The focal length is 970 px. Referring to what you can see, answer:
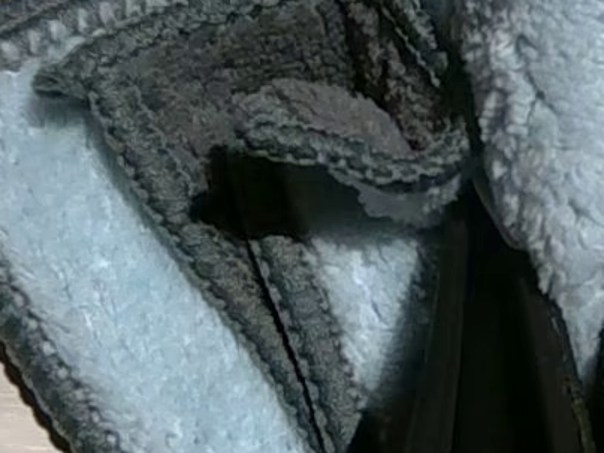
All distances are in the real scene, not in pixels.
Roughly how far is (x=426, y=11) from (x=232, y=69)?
0.082 ft

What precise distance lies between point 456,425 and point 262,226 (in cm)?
3.7

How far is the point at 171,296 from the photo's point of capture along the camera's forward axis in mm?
112

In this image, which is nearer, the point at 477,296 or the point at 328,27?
the point at 477,296

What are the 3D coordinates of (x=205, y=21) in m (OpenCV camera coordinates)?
(-0.011, -0.025, 0.120)

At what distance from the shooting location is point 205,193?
115 mm

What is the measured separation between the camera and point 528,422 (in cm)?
8.6

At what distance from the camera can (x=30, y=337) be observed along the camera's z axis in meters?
0.11

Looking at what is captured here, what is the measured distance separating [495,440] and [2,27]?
0.07m

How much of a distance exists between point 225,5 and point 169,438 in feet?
0.17

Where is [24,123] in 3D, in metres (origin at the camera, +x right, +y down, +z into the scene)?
(-0.030, -0.012, 0.115)

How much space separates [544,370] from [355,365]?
1.11 inches

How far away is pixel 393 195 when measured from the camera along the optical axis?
0.11m

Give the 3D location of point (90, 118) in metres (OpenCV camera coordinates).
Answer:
(-0.023, -0.012, 0.117)

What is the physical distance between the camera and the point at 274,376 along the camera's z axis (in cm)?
11.2

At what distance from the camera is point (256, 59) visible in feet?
0.39

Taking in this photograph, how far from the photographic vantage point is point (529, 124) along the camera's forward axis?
0.314 ft

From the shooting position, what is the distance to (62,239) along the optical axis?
0.11m
